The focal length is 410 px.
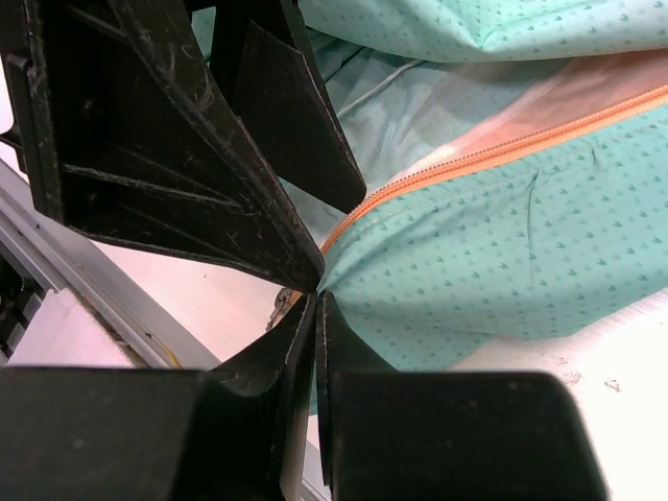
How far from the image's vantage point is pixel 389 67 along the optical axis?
23.8cm

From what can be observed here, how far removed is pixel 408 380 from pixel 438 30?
0.666 feet

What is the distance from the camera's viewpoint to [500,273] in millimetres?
152

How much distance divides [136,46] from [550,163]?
5.72 inches

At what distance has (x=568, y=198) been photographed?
0.509ft

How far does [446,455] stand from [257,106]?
15.4 cm

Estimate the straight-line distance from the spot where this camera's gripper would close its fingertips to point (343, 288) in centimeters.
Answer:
1.1

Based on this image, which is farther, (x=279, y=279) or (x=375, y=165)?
(x=375, y=165)

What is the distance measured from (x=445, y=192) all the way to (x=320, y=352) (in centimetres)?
8.9

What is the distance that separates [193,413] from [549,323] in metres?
0.165

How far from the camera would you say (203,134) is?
10.2 cm

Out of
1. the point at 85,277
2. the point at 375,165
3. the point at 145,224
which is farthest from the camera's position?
the point at 85,277

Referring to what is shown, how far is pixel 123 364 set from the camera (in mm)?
281

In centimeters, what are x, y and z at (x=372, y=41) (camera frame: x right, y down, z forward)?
(2.0, -11.6, 21.9)

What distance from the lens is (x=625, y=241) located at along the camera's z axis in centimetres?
15.1

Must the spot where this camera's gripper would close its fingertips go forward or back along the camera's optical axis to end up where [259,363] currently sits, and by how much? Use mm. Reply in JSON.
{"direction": "back", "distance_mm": 68}

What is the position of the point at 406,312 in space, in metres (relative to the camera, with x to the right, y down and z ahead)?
(0.027, 0.021, 0.156)

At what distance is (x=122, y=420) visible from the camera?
0.100 feet

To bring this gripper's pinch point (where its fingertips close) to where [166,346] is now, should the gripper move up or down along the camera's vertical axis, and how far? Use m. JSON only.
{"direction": "down", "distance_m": 0.043}

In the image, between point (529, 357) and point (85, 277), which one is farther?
point (85, 277)

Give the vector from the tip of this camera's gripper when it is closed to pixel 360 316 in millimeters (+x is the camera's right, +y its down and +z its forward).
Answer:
(17, 7, 9)

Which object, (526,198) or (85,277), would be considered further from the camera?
(85,277)

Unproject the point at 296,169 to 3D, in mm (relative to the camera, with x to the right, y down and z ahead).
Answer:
(-16, -36, 171)

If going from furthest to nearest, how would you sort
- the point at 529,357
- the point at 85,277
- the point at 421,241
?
the point at 85,277 > the point at 529,357 > the point at 421,241

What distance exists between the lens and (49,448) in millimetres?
29

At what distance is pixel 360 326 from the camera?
164 millimetres

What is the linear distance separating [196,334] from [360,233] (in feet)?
0.522
